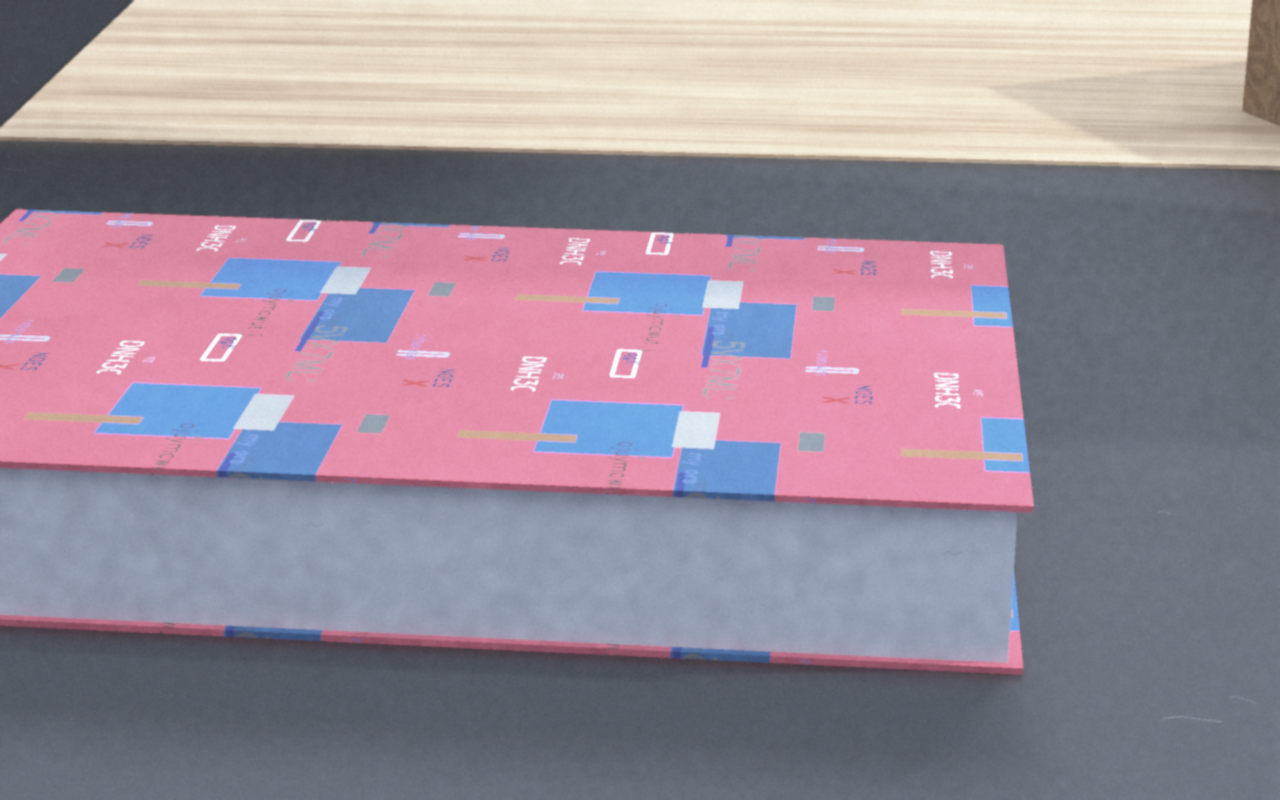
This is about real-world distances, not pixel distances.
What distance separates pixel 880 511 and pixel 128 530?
0.346 feet

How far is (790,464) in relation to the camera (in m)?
0.386

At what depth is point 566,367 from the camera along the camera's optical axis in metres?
0.423

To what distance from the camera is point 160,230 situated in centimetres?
48.9

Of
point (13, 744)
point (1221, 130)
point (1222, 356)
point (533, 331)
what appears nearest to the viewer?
point (13, 744)

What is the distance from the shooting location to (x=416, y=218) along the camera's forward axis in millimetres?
586

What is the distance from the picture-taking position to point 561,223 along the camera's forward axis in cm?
58.4

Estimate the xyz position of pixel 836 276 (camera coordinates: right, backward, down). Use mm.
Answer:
(33, -468, -21)

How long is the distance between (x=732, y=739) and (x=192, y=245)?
0.165 metres

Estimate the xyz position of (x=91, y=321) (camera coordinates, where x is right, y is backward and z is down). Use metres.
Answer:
(-0.088, -0.441, -0.013)

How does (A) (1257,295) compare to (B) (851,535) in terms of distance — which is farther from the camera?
(A) (1257,295)

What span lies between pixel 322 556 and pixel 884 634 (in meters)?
0.079

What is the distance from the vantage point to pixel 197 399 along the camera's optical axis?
16.07 inches

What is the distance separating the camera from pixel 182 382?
0.415m

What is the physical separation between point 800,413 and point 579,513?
1.68 inches

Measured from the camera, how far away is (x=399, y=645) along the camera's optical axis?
0.388m

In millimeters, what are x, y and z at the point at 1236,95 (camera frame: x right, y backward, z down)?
(150, -692, -76)

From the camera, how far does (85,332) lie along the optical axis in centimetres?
43.6

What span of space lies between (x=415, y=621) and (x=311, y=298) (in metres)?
0.084

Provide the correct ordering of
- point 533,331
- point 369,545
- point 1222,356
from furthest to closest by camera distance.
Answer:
point 1222,356
point 533,331
point 369,545

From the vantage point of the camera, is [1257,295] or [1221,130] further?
[1221,130]

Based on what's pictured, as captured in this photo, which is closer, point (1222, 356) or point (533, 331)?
point (533, 331)

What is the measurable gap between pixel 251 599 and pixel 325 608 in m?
0.011
